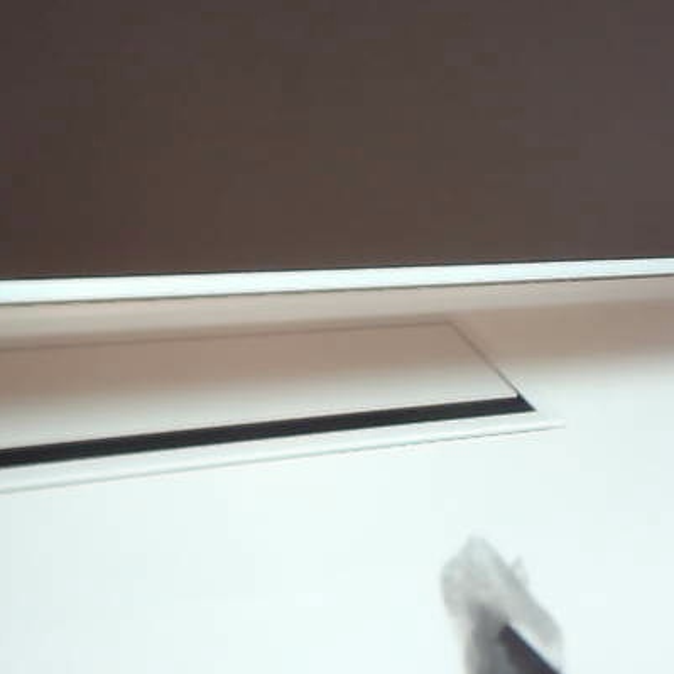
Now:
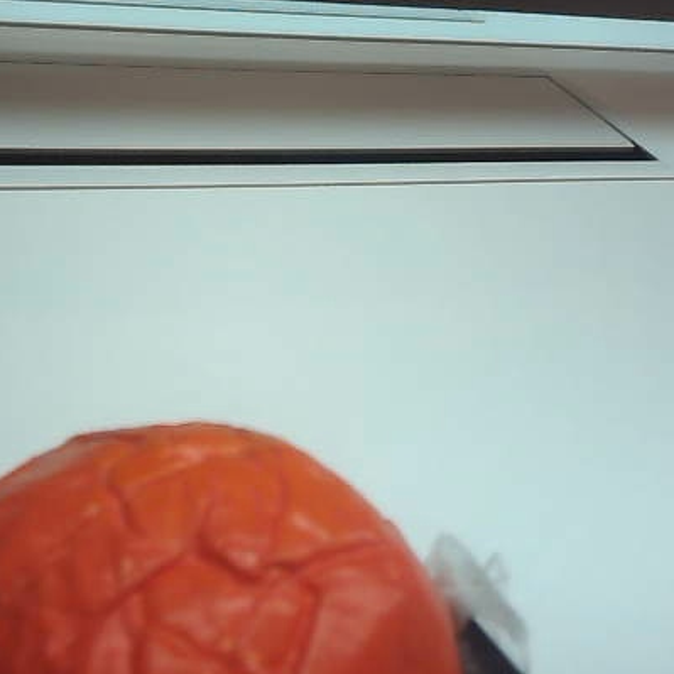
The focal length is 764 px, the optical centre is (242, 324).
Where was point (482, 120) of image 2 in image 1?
[395, 377]
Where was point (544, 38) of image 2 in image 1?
[449, 279]
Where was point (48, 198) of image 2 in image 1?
[47, 498]
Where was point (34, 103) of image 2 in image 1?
[32, 394]
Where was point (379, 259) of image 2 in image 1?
[309, 538]
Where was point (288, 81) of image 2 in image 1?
[237, 347]
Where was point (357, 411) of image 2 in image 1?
out of view
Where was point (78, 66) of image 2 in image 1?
[65, 348]
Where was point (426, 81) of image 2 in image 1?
[350, 337]
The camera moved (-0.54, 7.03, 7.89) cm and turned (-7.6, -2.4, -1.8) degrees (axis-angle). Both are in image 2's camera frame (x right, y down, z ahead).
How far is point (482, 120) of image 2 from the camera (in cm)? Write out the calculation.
In image 1: (395, 377)
Lens distortion: small
Without the rotation = (395, 377) rotated by (7.6, 2.4, 1.8) degrees = (428, 281)
Shift in y = 281 - 120 = 161 px
Pixels from centre = 281 - 324 = -43 px
Depth = (focal length * move down - pixels from centre * move ahead) / shift = (764 * 7.03 - (-43) * 7.89) / 161 = (5370.92 - (-339.27)) / 161 = 5710.19 / 161 = 35.5 cm
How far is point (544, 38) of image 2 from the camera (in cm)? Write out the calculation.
In image 1: (449, 279)
Lens distortion: small
Without the rotation = (449, 279) rotated by (7.6, 2.4, 1.8) degrees = (490, 182)
Shift in y = 182 - 38 = 144 px
Pixels from centre = 182 - 324 = -142 px
Depth = (focal length * move down - pixels from centre * move ahead) / shift = (764 * 7.03 - (-142) * 7.89) / 144 = (5370.92 - (-1120.38)) / 144 = 6491.3 / 144 = 45.1 cm
